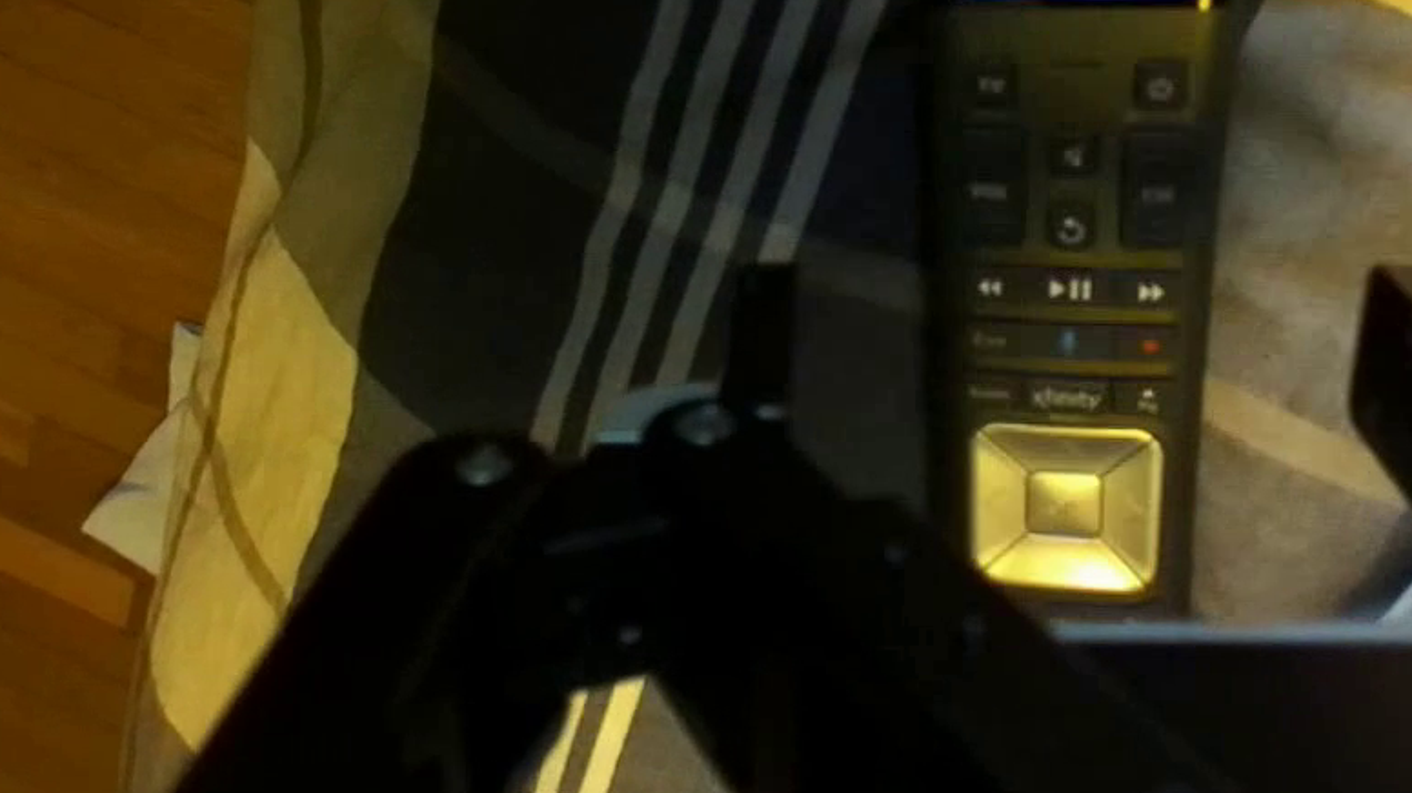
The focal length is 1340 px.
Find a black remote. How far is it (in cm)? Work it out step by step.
Location: (1079, 91)
Opposite edges: (933, 280), (1207, 303)
Size in pixels = √((1207 - 933)² + (303 - 280)²) = 275 px
Actual size ≈ 4.5 cm
Distance = focal length · actual size / size in pixels = 1340 · 4.5 / 275 = 21.9 cm
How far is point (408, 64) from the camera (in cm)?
29.3
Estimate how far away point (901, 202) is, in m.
0.240
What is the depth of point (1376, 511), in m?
0.240
